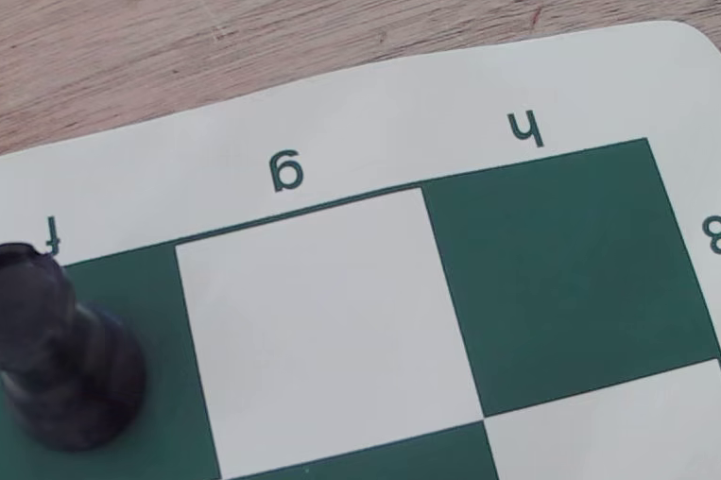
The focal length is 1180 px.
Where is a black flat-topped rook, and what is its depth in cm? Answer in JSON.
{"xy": [43, 350], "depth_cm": 14.0}
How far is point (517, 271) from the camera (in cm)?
17.1
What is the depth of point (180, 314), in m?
0.170
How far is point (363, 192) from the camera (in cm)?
17.5
